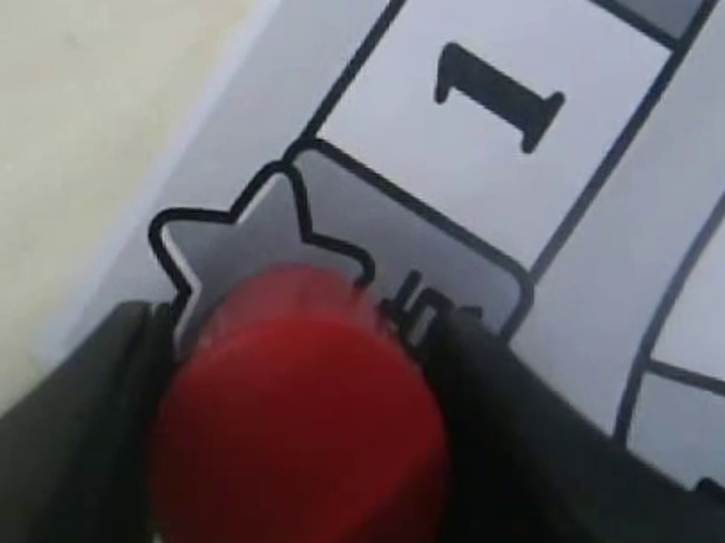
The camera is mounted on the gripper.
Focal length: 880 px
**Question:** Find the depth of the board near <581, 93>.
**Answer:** 152 mm

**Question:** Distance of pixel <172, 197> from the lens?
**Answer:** 148 mm

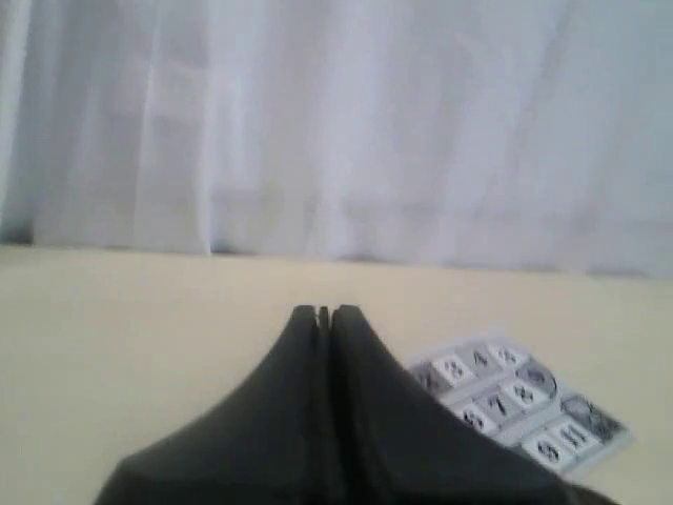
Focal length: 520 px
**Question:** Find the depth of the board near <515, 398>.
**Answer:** 607 mm

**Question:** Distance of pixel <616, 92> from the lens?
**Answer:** 763 mm

